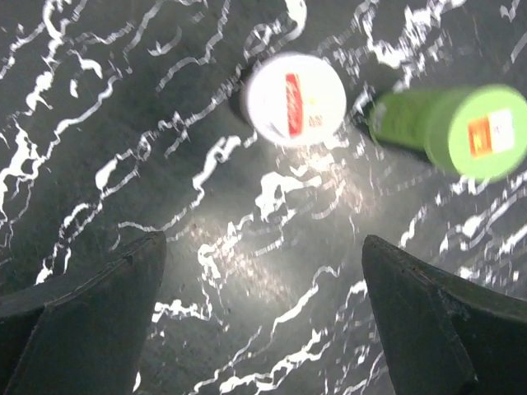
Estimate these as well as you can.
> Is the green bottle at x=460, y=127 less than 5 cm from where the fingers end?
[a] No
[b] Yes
a
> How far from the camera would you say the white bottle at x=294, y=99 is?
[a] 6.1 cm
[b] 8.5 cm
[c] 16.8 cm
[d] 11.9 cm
c
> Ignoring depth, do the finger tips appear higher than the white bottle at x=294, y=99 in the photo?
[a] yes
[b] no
b
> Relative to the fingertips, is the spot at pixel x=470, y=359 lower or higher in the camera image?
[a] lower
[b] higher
a
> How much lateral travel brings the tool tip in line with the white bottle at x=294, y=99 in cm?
Right by 1.5 cm
